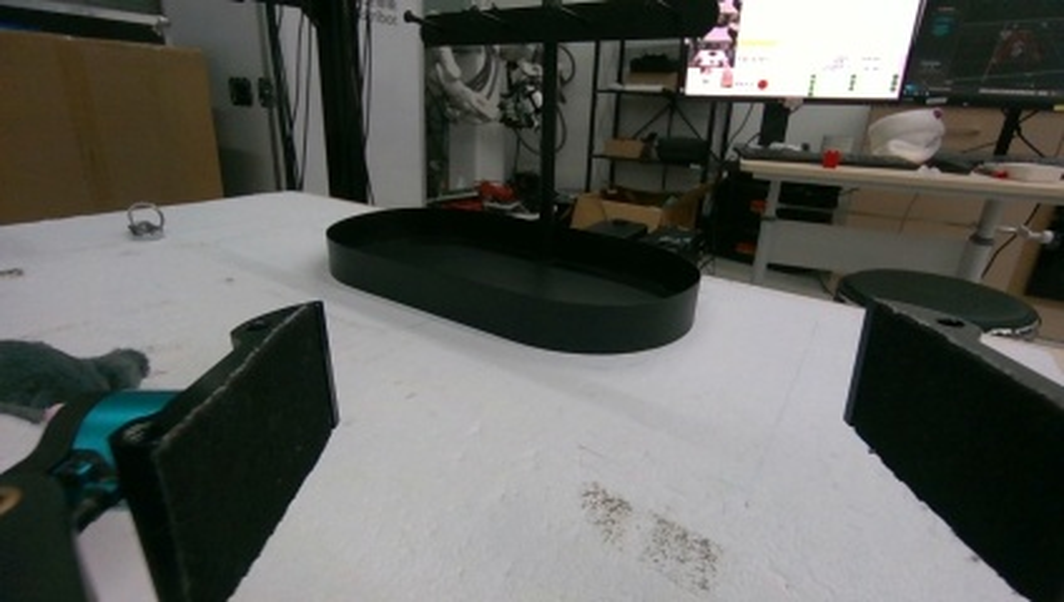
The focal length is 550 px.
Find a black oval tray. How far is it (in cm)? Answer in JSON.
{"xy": [570, 309], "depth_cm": 29.5}
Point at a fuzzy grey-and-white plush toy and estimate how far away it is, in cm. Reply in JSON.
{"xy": [46, 377], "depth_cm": 17.2}
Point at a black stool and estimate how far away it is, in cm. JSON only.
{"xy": [952, 294], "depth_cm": 99.8}
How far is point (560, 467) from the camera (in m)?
0.209
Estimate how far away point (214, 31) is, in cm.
200.5
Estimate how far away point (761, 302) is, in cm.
38.9
